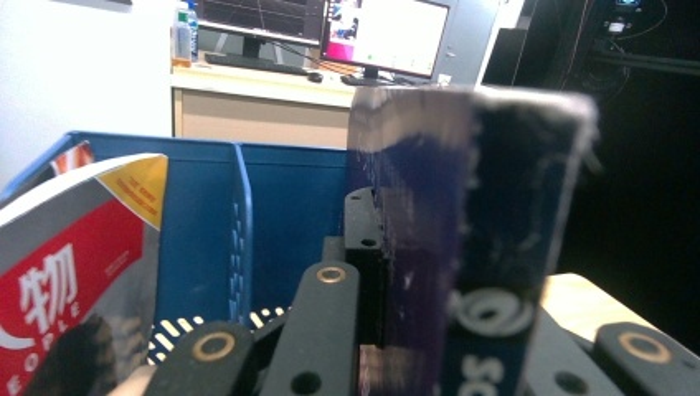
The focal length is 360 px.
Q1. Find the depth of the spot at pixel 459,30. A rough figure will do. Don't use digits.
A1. One hundred sixty-eight inches.

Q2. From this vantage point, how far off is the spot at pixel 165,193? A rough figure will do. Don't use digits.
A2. Eight inches.

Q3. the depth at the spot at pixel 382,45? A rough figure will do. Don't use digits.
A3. Sixty-nine inches.

